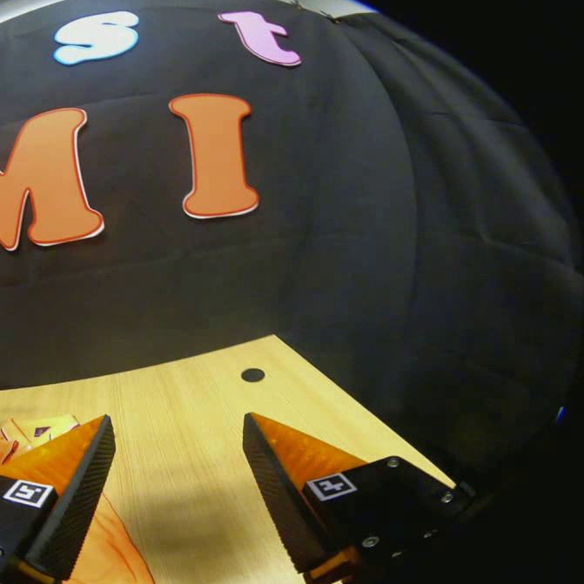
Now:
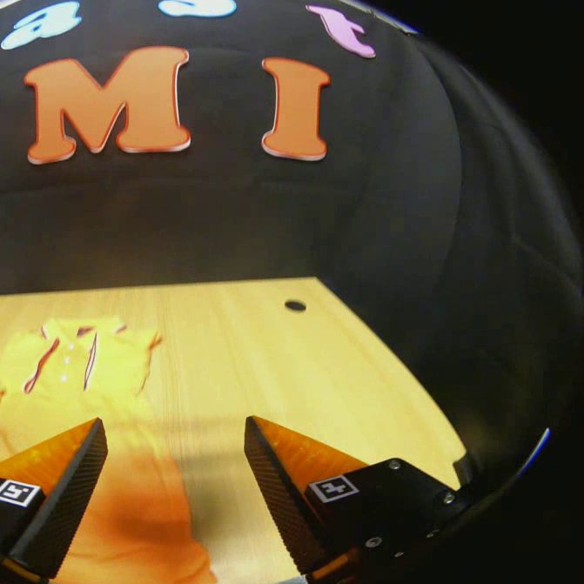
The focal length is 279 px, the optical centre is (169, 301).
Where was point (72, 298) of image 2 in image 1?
[29, 394]
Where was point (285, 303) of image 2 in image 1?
[242, 373]
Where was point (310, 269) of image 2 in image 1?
[265, 329]
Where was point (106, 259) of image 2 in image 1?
[52, 353]
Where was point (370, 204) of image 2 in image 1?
[318, 245]
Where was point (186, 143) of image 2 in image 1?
[100, 227]
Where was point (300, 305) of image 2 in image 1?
[258, 374]
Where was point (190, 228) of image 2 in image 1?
[126, 313]
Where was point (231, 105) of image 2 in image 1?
[140, 171]
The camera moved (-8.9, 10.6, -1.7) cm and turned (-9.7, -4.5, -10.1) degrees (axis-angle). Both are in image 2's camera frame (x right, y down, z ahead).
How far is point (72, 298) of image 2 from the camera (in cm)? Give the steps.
Match in image 1: (29, 394)
Lens distortion: too large to triangulate
Depth ≈ 69.4 cm
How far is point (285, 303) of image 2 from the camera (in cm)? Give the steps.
Match in image 1: (242, 373)
Lens distortion: too large to triangulate
Depth ≈ 63.2 cm
